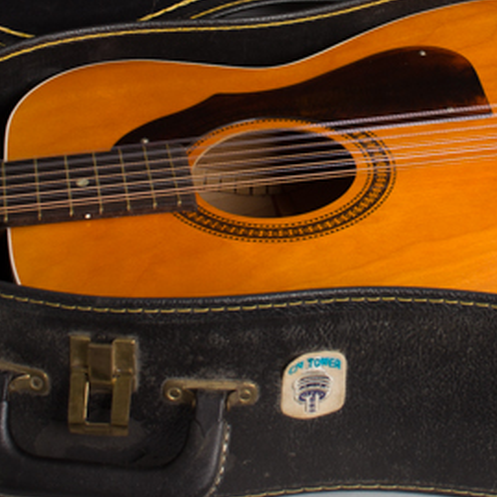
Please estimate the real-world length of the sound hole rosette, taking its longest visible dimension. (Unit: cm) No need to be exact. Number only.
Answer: 13
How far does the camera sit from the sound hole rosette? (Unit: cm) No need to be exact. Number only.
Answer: 82
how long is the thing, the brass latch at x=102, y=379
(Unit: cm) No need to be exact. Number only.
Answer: 5
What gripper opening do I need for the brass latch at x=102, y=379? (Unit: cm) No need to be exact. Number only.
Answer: 3
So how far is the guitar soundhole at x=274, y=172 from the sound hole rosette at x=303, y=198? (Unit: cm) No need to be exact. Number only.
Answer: 3
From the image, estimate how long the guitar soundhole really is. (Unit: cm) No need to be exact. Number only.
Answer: 10
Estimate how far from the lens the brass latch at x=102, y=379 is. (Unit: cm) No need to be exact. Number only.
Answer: 67
